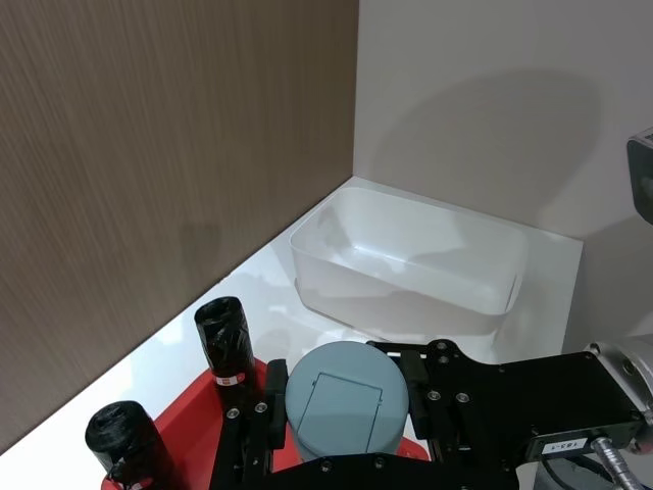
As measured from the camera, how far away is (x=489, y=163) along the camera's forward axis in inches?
30.42

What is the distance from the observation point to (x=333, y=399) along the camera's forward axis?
17.0 cm

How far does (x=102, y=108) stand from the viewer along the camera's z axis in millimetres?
413

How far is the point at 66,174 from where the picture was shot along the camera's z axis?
1.322 ft

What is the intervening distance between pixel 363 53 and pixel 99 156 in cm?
55.3

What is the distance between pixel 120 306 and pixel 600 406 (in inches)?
20.00

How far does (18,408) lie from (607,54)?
900mm

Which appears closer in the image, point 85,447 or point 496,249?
point 85,447

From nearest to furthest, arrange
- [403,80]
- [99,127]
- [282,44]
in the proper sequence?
1. [99,127]
2. [282,44]
3. [403,80]

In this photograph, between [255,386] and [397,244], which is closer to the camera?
[255,386]

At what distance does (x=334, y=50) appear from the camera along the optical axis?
725 millimetres

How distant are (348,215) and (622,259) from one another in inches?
20.20

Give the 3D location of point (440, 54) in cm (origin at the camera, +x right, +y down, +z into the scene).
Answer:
(20.1, -33.0, 71.6)

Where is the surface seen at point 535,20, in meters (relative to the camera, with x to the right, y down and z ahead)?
(0.321, -0.338, 0.617)

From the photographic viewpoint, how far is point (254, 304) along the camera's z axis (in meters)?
0.63

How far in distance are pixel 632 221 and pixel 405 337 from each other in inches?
18.90

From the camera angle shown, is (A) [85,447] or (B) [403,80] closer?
(A) [85,447]

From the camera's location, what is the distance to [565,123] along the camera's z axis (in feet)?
2.19

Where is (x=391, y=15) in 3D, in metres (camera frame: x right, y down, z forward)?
(0.114, -0.404, 0.723)

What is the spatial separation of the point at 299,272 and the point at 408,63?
46.2cm

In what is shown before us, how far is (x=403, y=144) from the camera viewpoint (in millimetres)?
846

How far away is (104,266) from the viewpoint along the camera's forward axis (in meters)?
0.47

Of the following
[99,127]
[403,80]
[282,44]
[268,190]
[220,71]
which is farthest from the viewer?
[403,80]
